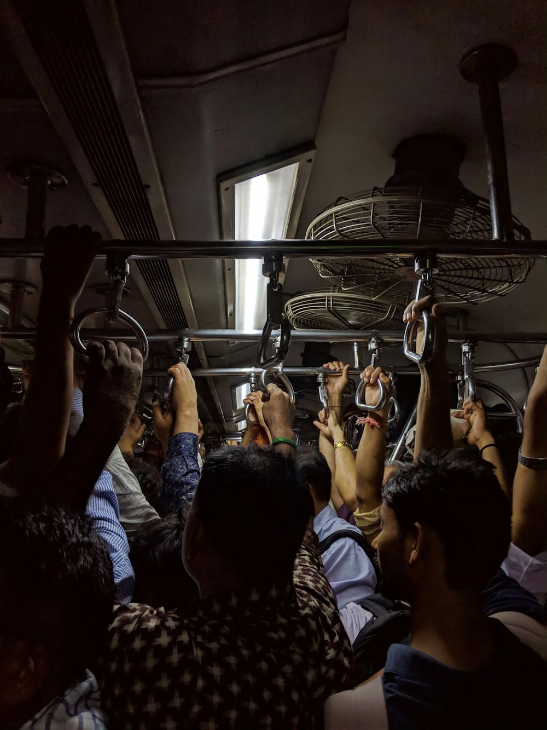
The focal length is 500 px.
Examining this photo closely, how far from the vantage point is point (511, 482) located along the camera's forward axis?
7.57 feet

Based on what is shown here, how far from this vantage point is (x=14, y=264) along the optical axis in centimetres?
214

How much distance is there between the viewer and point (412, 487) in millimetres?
1153

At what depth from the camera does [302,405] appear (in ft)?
14.9

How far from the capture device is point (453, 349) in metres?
3.61

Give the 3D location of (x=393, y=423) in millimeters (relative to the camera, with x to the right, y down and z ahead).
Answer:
(724, 353, 3035)

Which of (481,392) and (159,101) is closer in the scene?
(159,101)

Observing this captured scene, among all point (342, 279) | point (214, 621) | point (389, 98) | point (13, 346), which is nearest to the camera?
point (214, 621)

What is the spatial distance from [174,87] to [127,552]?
1.12 metres

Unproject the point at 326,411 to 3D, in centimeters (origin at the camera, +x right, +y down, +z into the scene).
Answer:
(28, 24, 260)

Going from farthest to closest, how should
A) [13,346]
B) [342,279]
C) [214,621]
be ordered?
[13,346]
[342,279]
[214,621]

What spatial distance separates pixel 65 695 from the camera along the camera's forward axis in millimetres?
767

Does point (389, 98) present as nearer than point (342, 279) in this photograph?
Yes

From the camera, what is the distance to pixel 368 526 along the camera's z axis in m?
1.95

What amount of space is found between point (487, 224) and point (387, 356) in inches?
94.5

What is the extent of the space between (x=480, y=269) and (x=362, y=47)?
0.66m

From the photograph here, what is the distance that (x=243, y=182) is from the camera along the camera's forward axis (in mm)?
1460

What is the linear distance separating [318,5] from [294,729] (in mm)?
1349

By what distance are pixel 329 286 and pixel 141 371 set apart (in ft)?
6.19

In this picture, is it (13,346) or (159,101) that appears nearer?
(159,101)

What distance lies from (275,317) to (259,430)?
1.54 metres

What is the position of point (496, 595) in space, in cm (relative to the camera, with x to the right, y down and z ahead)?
(55, 57, 124)

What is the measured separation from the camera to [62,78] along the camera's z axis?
1012mm
